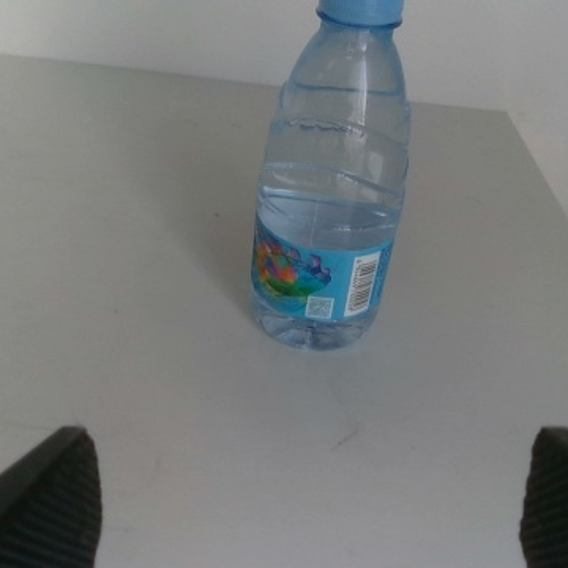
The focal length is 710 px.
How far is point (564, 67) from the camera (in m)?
0.584
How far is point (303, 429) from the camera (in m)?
0.303
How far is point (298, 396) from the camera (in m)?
0.319
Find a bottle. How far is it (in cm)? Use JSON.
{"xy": [336, 147], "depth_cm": 28.3}
